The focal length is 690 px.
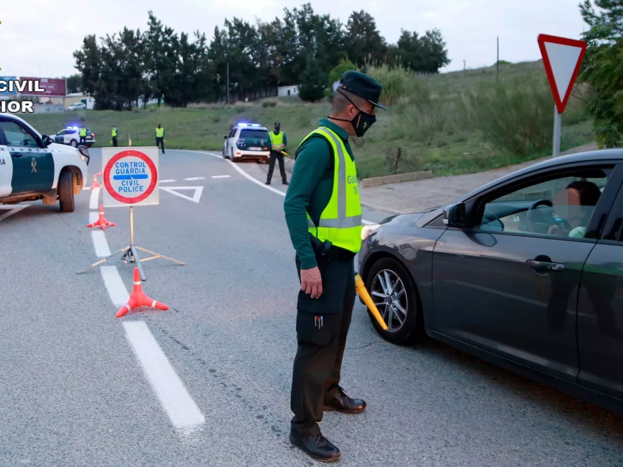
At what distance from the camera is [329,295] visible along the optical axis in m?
3.51

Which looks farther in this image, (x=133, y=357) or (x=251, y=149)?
(x=251, y=149)

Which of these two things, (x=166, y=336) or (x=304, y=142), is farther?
(x=166, y=336)

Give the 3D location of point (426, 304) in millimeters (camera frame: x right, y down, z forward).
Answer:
(814, 504, 4889)

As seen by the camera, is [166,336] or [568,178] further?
[166,336]

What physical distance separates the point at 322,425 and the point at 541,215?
75.0 inches

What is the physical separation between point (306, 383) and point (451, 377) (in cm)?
155

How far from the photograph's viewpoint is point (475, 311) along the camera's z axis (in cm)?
441

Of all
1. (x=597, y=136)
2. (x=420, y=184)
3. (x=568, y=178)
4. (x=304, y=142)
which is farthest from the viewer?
(x=420, y=184)

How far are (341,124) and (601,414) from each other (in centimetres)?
237

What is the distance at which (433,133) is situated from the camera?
2923 cm

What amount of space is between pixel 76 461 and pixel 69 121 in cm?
7389

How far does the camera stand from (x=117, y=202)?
7.95 metres

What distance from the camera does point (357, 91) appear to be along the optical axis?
138 inches

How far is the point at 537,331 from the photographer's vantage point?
12.9 feet

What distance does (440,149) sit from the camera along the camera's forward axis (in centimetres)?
2550

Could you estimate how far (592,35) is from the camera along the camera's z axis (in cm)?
1463

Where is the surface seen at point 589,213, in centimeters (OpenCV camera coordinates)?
(158, -11, 390)

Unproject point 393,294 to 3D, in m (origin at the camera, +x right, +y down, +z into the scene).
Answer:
(0.63, 0.47, 5.31)

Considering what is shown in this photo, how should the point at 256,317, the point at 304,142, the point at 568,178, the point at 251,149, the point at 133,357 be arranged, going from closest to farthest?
the point at 304,142, the point at 568,178, the point at 133,357, the point at 256,317, the point at 251,149

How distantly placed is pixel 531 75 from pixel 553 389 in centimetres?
1994

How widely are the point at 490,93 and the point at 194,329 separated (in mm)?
17475

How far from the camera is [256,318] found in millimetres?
6120
